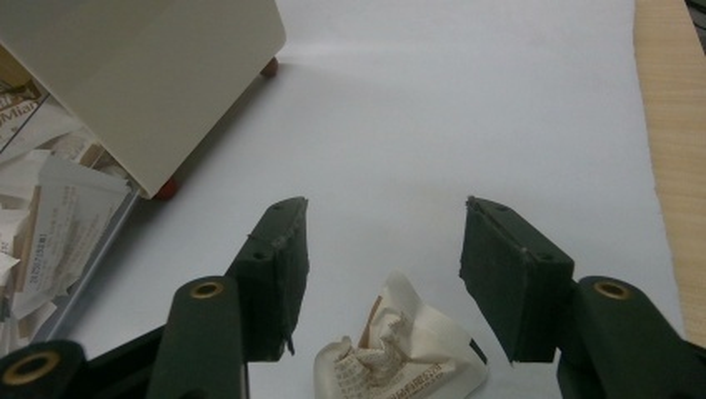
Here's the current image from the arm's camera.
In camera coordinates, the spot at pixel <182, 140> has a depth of 0.199 m.
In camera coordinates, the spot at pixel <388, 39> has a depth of 0.278 m.
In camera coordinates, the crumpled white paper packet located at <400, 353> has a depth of 0.120 m.
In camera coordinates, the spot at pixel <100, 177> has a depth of 0.163 m.
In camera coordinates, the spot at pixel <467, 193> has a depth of 0.177 m.
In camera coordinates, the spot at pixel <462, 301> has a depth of 0.145 m.
